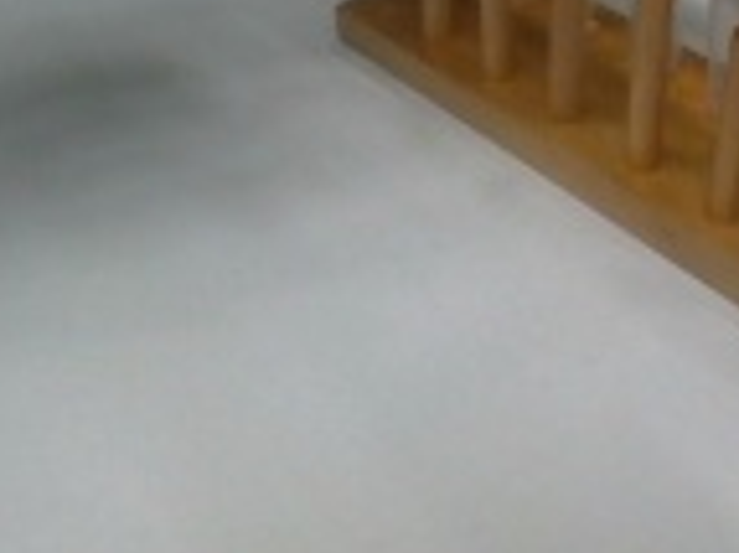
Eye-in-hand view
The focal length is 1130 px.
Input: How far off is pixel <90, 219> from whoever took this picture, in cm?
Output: 35.0 centimeters.
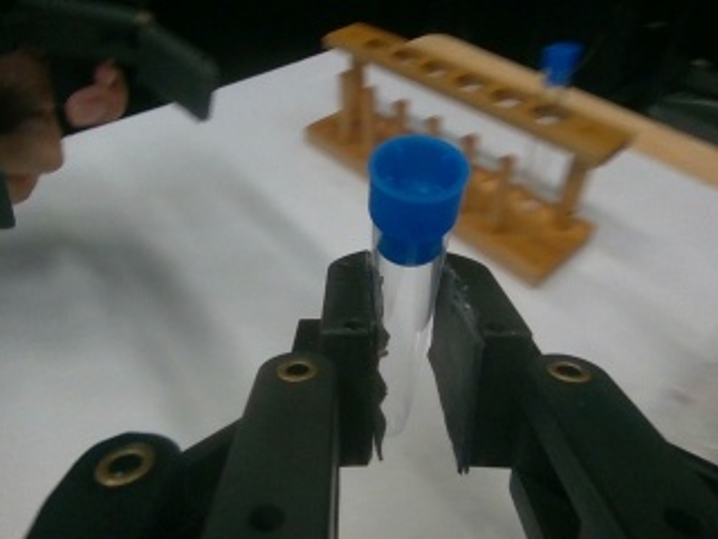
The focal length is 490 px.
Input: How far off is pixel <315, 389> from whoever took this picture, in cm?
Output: 6.7 centimeters.
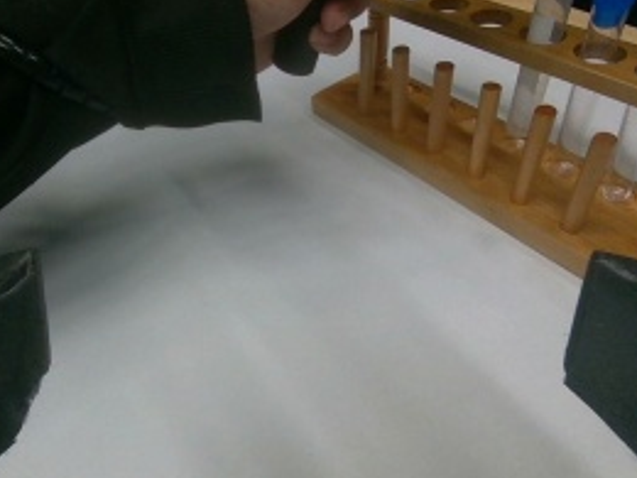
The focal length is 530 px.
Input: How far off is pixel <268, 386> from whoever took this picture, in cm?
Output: 24.8 centimeters.
